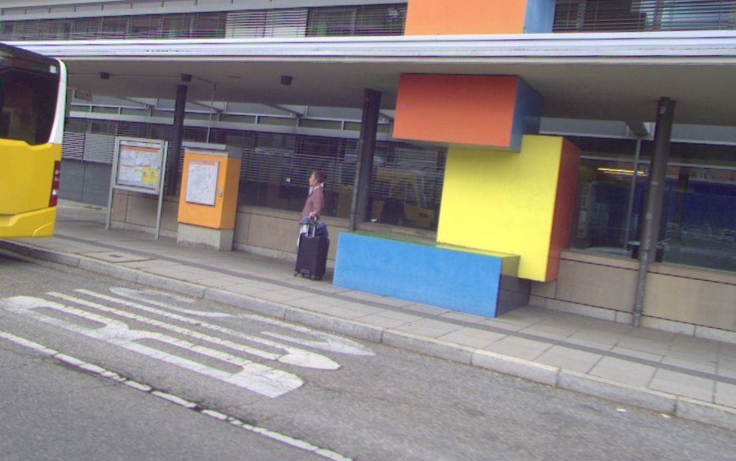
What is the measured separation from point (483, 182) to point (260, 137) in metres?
8.92

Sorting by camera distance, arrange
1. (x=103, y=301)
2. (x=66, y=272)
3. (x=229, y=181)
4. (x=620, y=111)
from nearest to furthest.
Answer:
1. (x=103, y=301)
2. (x=66, y=272)
3. (x=620, y=111)
4. (x=229, y=181)

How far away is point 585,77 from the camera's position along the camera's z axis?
9137 mm

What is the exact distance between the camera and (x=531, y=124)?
10.4m

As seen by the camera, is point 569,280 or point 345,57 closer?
point 345,57

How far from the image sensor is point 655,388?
657cm

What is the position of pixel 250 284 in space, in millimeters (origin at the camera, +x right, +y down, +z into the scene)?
(-1670, 733, 9396)

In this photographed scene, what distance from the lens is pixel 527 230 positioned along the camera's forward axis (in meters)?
10.1

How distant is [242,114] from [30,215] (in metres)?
9.58

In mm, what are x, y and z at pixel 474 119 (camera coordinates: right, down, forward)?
(1484, -1523, 9721)

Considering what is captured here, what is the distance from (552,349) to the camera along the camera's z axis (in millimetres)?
7614

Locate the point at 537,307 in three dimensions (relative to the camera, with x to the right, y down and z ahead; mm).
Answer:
(2587, 1146, 10840)

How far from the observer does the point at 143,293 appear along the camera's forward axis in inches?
344

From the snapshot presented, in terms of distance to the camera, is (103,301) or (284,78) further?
(284,78)

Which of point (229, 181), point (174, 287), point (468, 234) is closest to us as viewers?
point (174, 287)

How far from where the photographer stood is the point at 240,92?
14291mm

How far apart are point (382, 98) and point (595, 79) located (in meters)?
4.48

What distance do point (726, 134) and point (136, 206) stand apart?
12044mm

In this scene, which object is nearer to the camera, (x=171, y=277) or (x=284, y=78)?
(x=171, y=277)

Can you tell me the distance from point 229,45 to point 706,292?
27.0 ft

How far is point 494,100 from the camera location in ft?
31.5

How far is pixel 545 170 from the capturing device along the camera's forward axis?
9980mm

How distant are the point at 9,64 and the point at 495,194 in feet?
24.0
